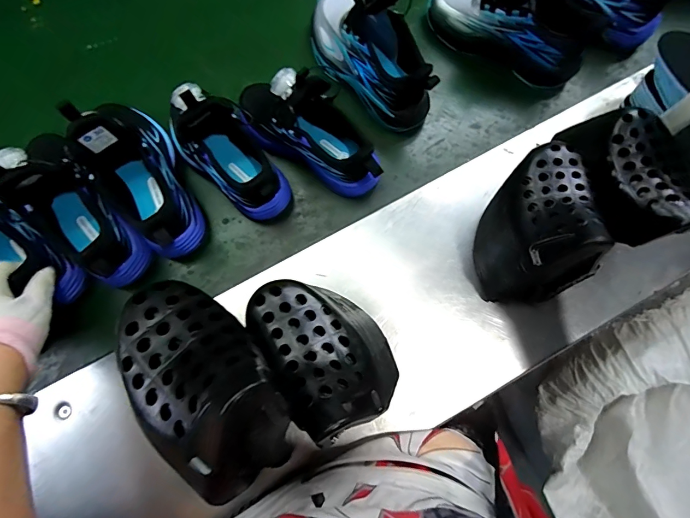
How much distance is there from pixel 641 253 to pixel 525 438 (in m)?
0.45

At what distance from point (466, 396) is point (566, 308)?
5.78 inches

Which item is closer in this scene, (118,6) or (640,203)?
(640,203)

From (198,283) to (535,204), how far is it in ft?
1.23

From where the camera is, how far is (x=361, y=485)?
347 mm

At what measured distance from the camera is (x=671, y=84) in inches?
16.66

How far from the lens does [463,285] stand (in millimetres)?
450

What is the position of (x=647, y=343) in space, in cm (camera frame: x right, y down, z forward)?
(41.0, 11.5, 53.2)

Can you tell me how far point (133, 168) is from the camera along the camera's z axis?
48.9 cm

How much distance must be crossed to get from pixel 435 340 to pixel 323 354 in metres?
0.20

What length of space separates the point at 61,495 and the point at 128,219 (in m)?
0.29

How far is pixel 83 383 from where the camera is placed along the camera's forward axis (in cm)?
43.7

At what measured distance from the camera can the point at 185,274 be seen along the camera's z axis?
477 mm

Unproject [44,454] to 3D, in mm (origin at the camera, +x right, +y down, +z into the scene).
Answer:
(-315, 206, 418)

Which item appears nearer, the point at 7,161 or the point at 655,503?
the point at 7,161

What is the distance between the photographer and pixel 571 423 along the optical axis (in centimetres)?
57.7

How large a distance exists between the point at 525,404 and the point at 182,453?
0.68 meters

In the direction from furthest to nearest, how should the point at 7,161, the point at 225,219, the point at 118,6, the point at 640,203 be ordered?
the point at 118,6 → the point at 225,219 → the point at 7,161 → the point at 640,203

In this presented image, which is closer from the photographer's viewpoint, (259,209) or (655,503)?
(259,209)

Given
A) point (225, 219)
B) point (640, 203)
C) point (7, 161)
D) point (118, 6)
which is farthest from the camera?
point (118, 6)

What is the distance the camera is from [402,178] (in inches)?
19.63

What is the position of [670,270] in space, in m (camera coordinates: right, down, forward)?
(0.364, 0.013, 0.441)

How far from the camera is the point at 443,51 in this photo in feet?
1.83
